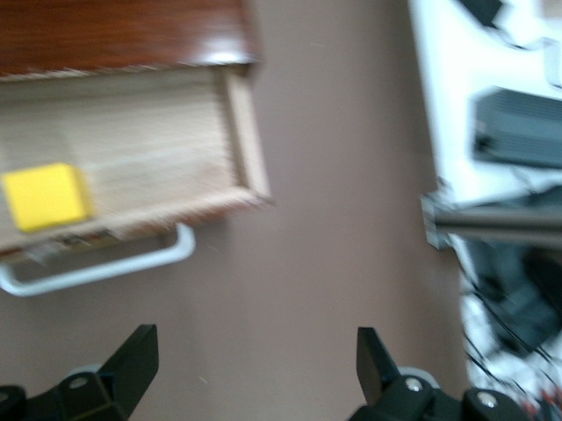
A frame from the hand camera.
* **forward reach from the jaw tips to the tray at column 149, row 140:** 7.7 inches.
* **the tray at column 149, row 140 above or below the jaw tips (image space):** Above.
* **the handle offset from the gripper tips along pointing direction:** 7.5 inches.
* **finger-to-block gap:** 9.2 inches.
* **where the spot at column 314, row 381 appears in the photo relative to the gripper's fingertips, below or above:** Below.
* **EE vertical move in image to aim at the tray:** Up.
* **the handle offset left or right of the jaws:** 7.2 inches left.
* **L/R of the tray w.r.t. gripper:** Left.
